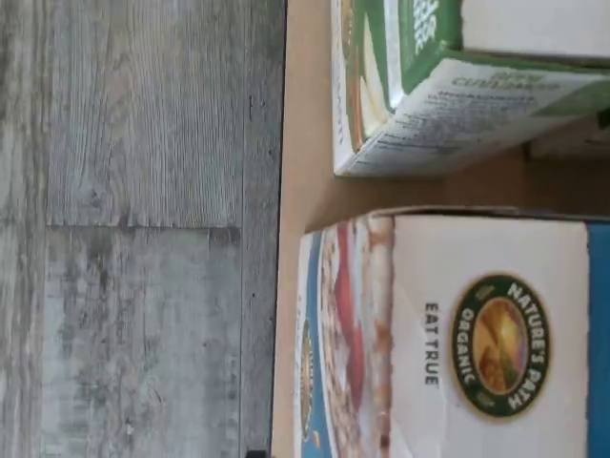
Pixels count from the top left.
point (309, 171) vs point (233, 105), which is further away Farther: point (233, 105)
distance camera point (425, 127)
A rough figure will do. The camera is 19 cm from point (425, 127).
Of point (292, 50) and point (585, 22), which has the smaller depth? Point (585, 22), I think.
